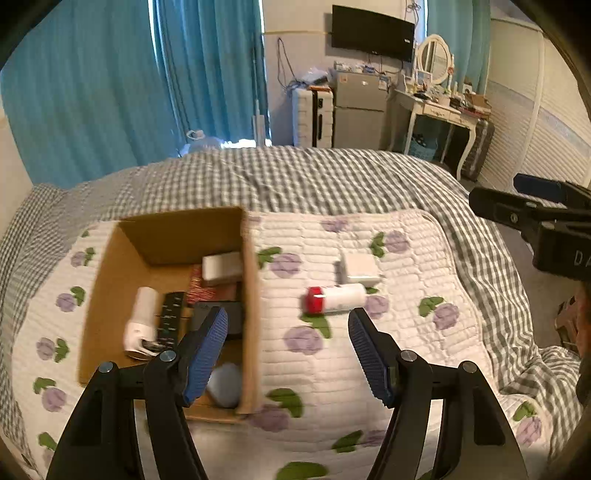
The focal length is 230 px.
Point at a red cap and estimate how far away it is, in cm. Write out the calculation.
Location: (314, 299)
Edges: (314, 313), (315, 286)
Apparent size = sqrt((315 - 314)**2 + (313 - 286)**2) = 27 px
Actual size ~ 3.4 cm
Depth = focal length * actual size / apparent size = 230 * 3.4 / 27 = 29.0 cm
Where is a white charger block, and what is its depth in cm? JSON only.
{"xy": [220, 268], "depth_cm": 28.8}
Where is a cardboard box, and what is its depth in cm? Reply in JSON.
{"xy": [154, 250], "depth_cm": 29.4}
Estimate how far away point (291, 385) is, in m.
0.229
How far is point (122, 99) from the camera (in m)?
0.947
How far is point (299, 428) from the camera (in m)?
0.191
